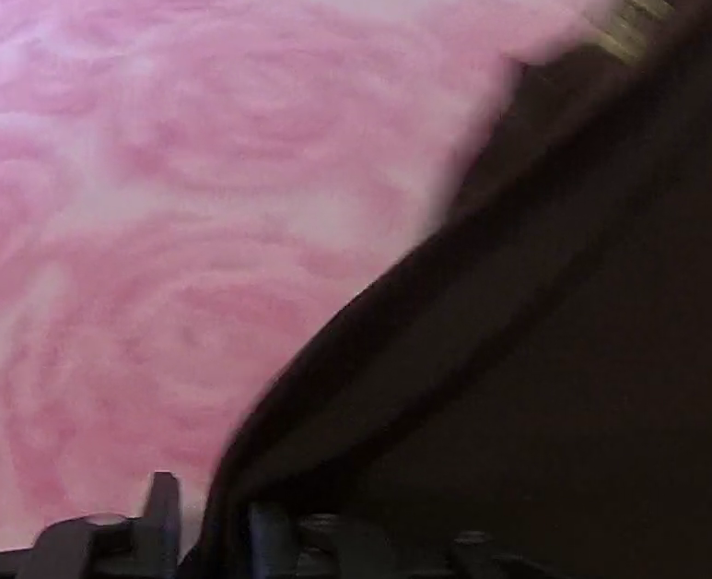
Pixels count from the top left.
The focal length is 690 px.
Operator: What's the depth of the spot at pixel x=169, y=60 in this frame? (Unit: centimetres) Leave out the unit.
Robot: 28.2
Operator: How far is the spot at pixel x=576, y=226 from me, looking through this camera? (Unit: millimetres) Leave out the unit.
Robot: 183
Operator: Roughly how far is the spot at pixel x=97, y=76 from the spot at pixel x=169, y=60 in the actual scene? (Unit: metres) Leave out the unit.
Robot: 0.036
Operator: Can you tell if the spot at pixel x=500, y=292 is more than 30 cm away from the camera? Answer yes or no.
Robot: No
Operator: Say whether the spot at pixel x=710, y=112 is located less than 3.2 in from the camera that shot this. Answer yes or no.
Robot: No
